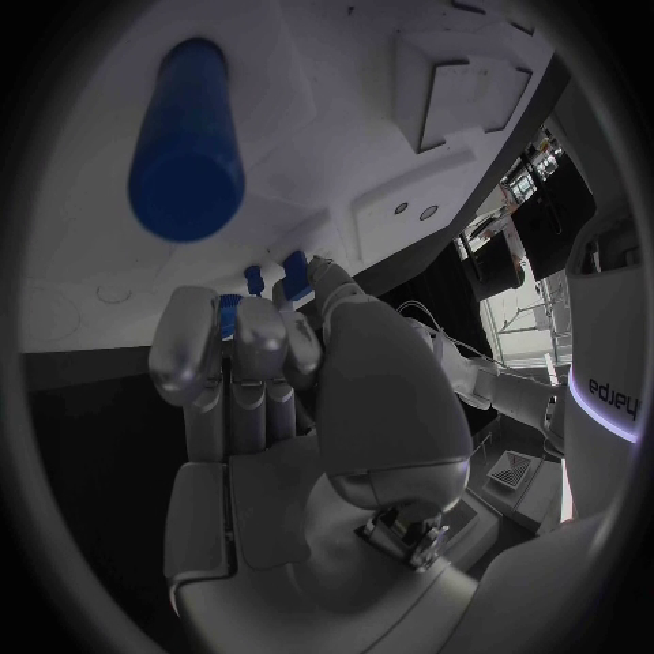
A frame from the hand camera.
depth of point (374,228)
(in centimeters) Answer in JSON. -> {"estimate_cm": 14.9}
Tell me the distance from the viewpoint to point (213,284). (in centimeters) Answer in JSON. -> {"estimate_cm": 12.7}
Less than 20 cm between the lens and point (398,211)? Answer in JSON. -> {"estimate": true}
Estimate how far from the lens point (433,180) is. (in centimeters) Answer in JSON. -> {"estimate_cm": 11.0}
